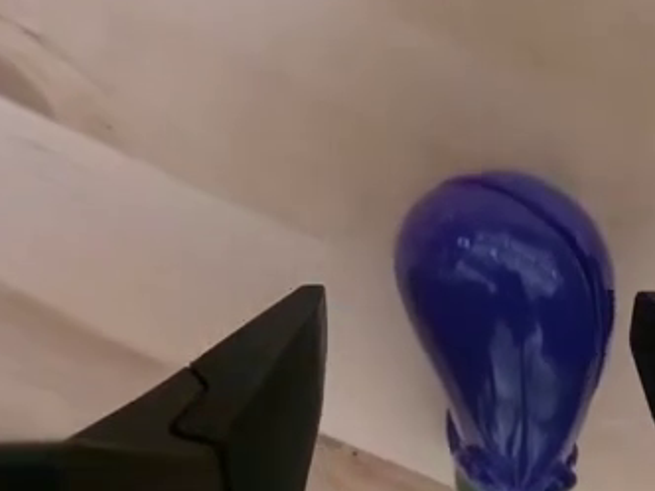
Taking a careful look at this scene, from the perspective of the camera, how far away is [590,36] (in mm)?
105

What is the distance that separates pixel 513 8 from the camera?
0.347 feet

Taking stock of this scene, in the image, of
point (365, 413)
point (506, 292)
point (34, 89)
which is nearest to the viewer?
point (506, 292)

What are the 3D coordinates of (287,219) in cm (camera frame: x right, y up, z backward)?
(-0.8, 0.5, -13.4)

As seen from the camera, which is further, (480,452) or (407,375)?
(407,375)

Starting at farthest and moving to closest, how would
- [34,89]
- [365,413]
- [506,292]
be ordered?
[365,413] > [34,89] > [506,292]

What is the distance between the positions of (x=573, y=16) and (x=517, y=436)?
2.85 inches

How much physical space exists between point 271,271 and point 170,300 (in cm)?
2.5

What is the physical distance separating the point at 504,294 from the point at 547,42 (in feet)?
0.149

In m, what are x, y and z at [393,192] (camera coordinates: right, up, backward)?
(0.013, 0.011, -0.126)

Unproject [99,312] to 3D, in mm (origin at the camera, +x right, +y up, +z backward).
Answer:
(-51, -15, -155)

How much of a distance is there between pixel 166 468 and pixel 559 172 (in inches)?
3.57

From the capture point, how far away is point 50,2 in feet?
0.405

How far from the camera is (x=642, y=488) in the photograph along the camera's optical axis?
5.76 inches

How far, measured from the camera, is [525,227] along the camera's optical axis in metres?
0.097

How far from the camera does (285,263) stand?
0.454 feet

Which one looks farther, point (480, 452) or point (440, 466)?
point (440, 466)

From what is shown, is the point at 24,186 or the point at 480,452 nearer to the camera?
the point at 480,452

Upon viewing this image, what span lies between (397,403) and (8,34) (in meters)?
0.110

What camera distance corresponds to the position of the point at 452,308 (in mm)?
102

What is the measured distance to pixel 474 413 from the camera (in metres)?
0.108

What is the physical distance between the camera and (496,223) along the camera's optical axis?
0.098 m

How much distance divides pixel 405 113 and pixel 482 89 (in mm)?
15
